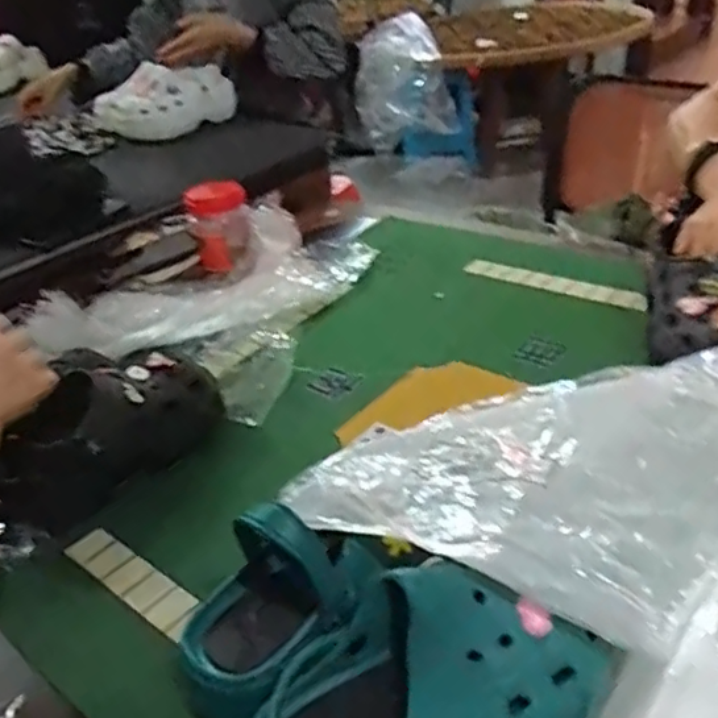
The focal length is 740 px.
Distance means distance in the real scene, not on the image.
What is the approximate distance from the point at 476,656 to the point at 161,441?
416mm

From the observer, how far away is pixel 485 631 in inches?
18.03

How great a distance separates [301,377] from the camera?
85.2 cm

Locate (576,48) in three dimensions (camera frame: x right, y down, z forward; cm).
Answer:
(74.8, -107.1, 265.5)

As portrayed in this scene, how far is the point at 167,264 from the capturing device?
1.04m

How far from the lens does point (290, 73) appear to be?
4.998ft

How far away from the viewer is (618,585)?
1.479 ft

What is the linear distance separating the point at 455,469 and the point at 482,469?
0.02 meters

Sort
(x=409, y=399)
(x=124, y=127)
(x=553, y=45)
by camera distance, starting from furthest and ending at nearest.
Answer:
(x=553, y=45) → (x=124, y=127) → (x=409, y=399)

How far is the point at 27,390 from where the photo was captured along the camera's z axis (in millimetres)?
611

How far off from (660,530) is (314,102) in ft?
4.49

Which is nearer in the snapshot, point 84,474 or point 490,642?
point 490,642

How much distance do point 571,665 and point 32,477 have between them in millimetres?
483

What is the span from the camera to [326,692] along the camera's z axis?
0.46 m

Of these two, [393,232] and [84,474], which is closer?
[84,474]

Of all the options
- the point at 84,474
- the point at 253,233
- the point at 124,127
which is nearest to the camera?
the point at 84,474

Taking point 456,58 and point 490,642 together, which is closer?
point 490,642

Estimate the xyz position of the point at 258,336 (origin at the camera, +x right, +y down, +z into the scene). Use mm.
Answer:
(-125, -27, 918)

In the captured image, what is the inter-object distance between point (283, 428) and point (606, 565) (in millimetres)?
446

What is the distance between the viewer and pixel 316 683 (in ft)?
1.49

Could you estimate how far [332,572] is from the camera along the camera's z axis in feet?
1.61

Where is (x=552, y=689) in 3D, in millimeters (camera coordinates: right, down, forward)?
(117, 200, 443)

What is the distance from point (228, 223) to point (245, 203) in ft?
0.17
